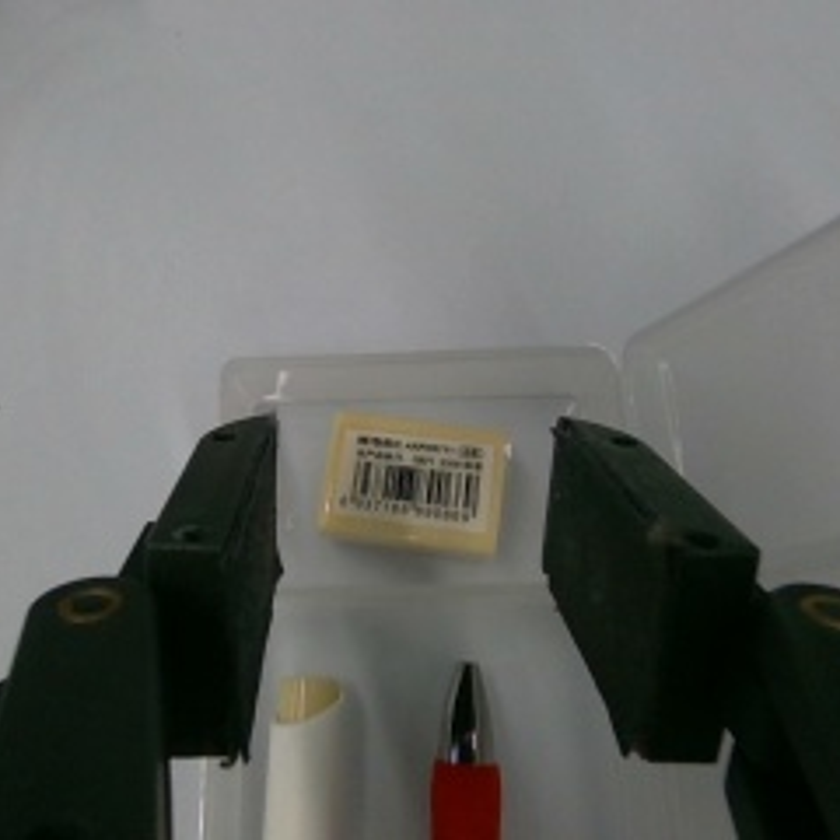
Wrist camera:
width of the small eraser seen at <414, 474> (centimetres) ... 3
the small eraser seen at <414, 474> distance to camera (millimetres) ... 137
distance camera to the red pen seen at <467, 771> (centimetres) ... 12
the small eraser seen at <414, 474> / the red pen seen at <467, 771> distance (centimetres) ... 5
